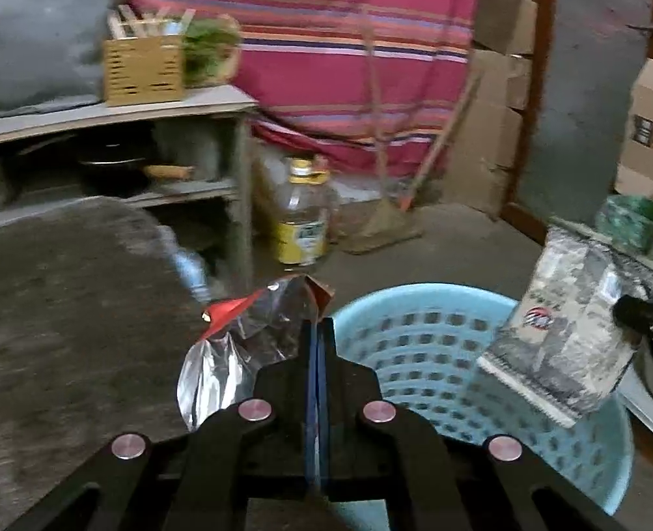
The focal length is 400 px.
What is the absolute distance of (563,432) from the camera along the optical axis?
28.8 centimetres

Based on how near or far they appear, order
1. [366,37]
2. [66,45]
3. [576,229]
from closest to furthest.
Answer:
[576,229] < [66,45] < [366,37]

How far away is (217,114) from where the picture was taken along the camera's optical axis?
2.292ft

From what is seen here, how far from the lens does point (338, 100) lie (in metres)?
1.235

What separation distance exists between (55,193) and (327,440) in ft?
3.059

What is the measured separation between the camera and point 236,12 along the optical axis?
3.039ft

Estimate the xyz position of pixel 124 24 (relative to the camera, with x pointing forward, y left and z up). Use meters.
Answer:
(0.613, 0.398, 0.468)

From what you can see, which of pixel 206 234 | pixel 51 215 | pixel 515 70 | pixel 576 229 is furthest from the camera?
pixel 515 70

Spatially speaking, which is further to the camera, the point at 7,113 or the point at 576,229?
the point at 7,113

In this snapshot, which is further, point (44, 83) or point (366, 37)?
point (366, 37)

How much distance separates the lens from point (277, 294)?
0.154m

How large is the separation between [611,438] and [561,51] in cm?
146.4

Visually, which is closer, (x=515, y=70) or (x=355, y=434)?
(x=355, y=434)

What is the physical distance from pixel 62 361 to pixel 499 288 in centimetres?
124.9

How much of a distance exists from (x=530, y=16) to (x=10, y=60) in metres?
1.669

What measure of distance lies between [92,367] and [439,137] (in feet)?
4.905

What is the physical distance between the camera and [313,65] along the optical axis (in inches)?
44.69

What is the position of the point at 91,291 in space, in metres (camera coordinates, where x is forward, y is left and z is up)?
(0.297, 0.197, -0.025)

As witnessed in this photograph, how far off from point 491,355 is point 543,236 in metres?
1.440

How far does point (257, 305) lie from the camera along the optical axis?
15.3cm

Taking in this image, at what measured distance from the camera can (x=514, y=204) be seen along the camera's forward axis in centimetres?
155.0

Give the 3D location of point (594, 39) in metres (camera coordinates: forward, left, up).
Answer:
(1.018, -0.964, 0.771)

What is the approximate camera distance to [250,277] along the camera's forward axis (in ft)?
3.106
